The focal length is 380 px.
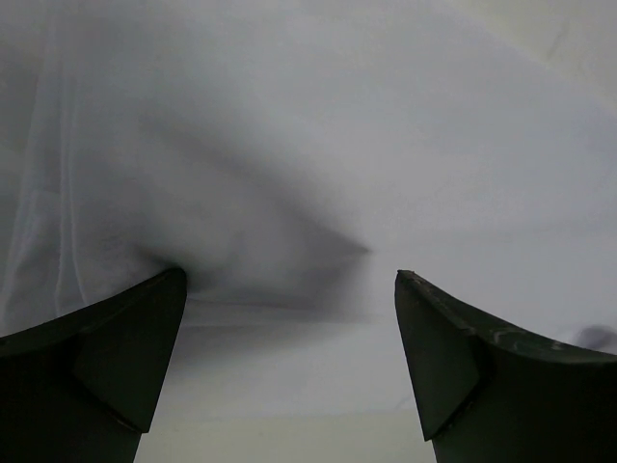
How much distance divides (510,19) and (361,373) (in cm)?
19.2

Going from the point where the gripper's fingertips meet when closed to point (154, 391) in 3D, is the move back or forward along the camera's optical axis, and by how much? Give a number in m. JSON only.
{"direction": "back", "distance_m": 0.028}

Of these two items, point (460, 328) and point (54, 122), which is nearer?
point (460, 328)

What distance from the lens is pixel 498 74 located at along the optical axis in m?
0.16

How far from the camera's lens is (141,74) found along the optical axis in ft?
0.37

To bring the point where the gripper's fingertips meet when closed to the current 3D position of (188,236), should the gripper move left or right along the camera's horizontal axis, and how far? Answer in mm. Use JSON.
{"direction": "left", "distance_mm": 38}

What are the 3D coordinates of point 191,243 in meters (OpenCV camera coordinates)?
(-0.042, 0.003, 0.147)

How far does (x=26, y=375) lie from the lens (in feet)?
0.22

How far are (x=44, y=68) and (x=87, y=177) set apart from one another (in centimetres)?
3.3

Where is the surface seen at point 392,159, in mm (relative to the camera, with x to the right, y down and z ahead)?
(39, -32, 159)

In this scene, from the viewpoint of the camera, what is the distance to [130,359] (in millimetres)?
105

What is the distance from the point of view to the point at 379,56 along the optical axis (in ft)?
0.45

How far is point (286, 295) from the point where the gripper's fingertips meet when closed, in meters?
0.03

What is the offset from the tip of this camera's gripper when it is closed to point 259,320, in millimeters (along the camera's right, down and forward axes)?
(-14, 24, 30)

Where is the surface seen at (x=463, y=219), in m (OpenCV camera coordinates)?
(0.082, -0.008, 0.192)

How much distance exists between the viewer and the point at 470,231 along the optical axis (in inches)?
7.80

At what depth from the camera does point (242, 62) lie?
0.12m

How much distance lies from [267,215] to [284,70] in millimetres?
54

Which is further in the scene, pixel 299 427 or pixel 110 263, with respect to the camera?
pixel 299 427

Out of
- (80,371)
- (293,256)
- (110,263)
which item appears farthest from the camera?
(293,256)

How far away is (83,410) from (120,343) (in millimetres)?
19

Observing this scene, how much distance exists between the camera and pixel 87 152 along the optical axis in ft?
0.39

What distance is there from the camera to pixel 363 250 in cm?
17.9

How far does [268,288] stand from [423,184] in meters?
0.09

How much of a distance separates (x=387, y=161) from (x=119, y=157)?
0.335 feet

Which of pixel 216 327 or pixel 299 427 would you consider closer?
pixel 216 327

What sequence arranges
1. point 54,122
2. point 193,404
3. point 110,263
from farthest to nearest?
1. point 193,404
2. point 110,263
3. point 54,122
